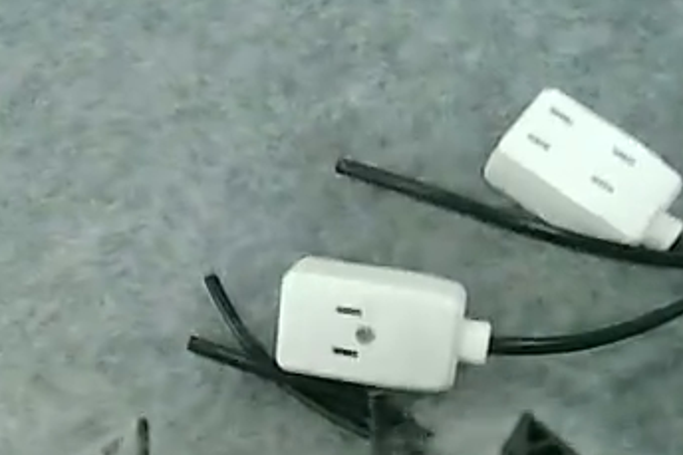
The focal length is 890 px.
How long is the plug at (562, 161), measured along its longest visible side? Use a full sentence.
The estimate for the length of the plug at (562, 161) is 5.7 cm.
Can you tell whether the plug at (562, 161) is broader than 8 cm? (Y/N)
N.
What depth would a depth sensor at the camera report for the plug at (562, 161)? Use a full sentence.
Seen from the camera, the plug at (562, 161) lies at a depth of 25.9 cm.
